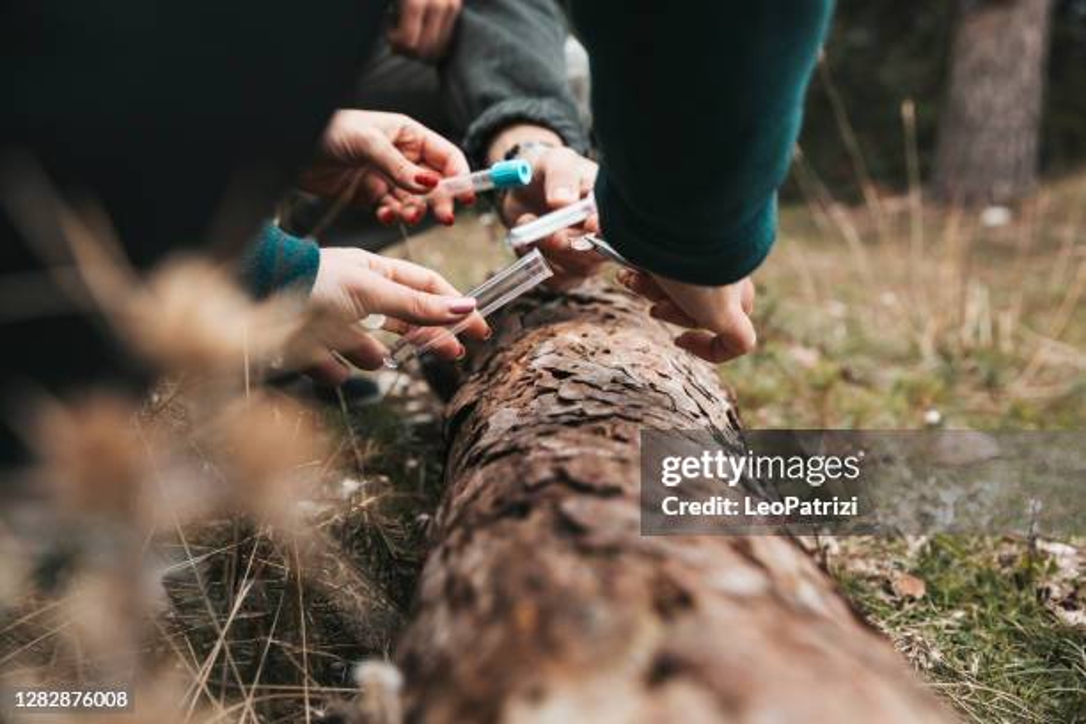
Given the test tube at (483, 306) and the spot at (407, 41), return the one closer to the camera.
the test tube at (483, 306)

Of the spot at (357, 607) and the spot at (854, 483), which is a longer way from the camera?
the spot at (854, 483)

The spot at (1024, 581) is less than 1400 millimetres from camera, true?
yes

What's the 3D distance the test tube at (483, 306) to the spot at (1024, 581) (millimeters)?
366 millimetres

